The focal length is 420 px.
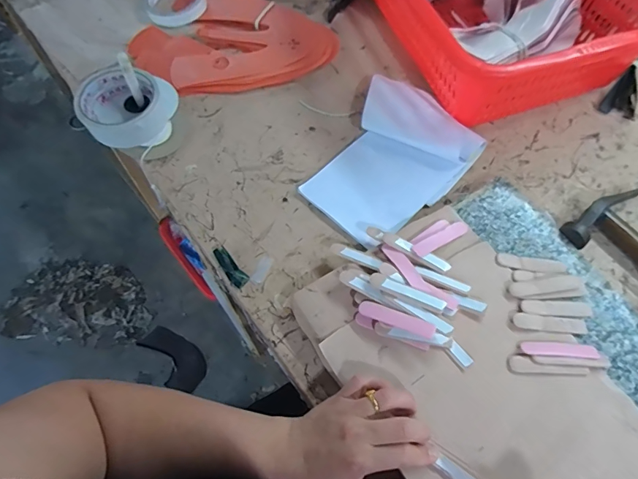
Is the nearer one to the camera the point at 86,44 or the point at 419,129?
the point at 419,129

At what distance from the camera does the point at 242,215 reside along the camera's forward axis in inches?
19.79

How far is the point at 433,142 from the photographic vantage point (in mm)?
514

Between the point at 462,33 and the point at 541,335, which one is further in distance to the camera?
the point at 462,33

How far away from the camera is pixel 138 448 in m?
0.34

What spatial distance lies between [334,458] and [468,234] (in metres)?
0.27

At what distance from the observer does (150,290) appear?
123.1 centimetres

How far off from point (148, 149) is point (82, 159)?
0.98m

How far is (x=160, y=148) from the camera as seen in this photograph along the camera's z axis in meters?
0.55

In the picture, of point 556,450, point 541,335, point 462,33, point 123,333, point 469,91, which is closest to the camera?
point 556,450

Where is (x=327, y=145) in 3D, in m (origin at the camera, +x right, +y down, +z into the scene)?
(0.013, -0.123, 0.553)

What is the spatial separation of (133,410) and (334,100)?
445mm

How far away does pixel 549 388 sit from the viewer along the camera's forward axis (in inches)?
14.66

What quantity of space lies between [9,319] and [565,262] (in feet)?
4.34

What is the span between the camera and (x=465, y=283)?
42.7 centimetres

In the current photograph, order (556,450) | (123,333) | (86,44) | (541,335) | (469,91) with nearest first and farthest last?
(556,450), (541,335), (469,91), (86,44), (123,333)

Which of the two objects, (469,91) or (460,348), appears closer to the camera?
(460,348)

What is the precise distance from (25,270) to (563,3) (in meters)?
1.39

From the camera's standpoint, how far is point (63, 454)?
1.009 feet

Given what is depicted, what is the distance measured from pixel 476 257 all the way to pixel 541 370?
0.429 ft

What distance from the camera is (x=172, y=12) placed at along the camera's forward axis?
0.68 meters

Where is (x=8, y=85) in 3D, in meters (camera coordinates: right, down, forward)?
(-1.038, -0.512, 1.516)

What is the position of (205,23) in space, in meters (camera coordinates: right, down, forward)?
(-0.165, -0.318, 0.650)
